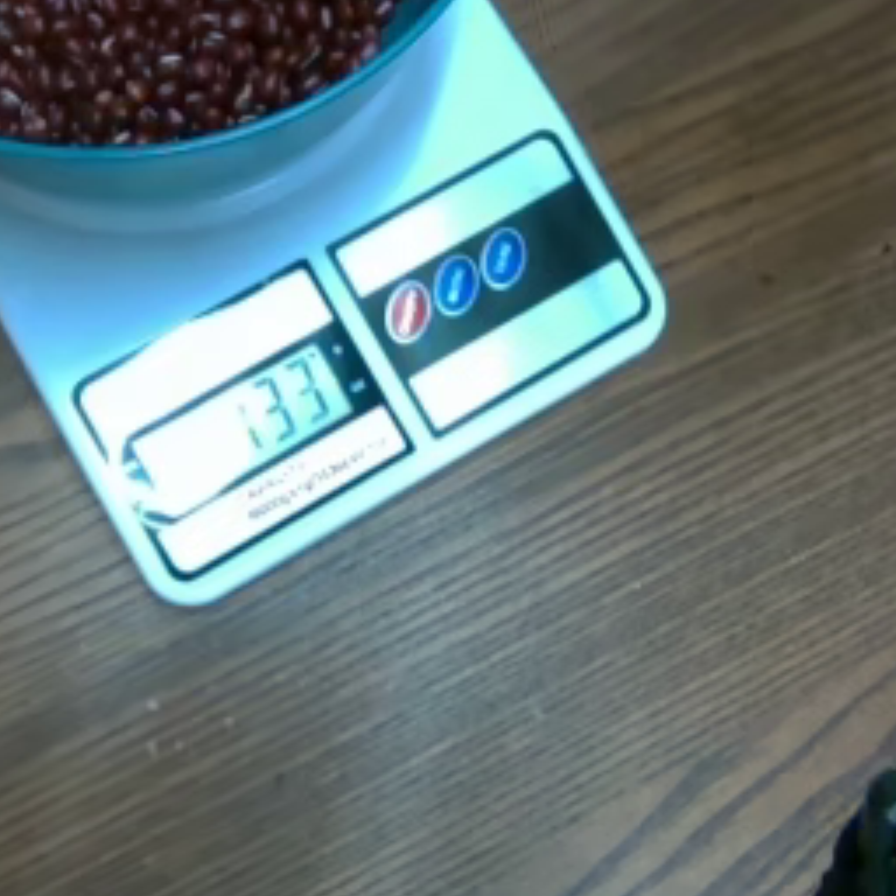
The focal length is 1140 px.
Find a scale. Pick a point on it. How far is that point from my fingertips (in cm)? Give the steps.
Where the fingertips would meet: at (298, 856), depth ≈ 9.5 cm
Scale: at (285, 341), depth ≈ 28.7 cm
Forward = object depth - fingertip depth = 28.7 - 9.5 = 19.2 cm
Right of the fingertips ≈ -0.5 cm
Down from the fingertips ≈ -6.2 cm
Straight-line distance = √(forward² + right² + down²) = √(19.2² + (-0.5)² + (-6.2)²) = 20.2 cm
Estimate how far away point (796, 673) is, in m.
0.296
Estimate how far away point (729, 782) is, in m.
0.291
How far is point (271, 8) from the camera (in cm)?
26.6
